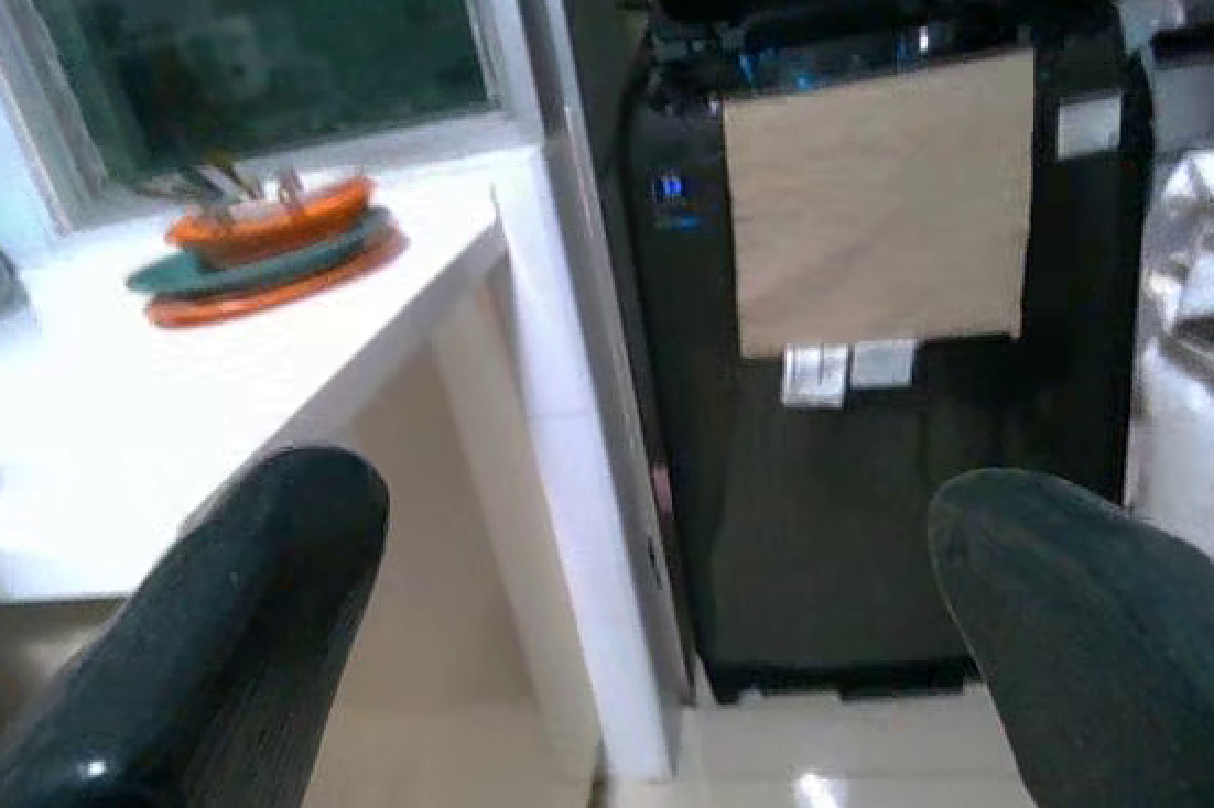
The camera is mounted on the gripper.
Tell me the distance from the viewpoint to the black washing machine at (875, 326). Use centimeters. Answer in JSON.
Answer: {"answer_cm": 99.9}
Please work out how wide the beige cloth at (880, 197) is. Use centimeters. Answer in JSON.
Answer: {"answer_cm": 30.4}
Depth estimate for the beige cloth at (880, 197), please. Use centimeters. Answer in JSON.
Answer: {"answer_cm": 94.0}
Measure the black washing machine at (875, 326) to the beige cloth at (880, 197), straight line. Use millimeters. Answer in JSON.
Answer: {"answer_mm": 143}
